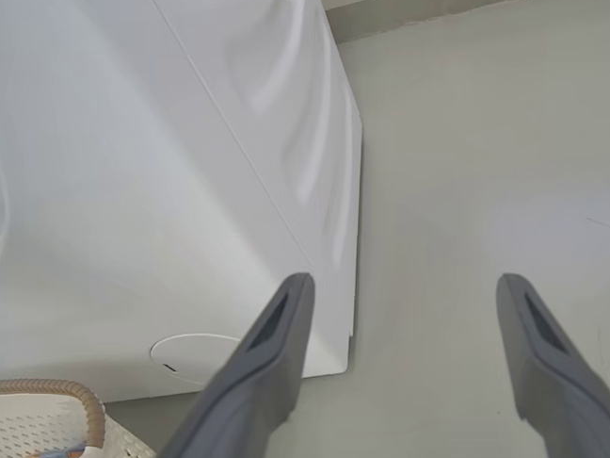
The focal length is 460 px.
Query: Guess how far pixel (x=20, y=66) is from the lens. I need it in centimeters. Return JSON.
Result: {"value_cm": 22.3}
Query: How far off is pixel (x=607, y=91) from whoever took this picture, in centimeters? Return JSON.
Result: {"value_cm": 54.5}
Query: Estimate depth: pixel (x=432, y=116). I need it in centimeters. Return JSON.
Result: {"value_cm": 65.4}
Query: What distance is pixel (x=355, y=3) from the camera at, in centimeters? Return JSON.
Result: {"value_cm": 83.3}
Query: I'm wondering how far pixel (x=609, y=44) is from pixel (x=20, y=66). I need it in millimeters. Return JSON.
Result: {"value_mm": 719}
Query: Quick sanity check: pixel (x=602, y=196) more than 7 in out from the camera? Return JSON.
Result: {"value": true}
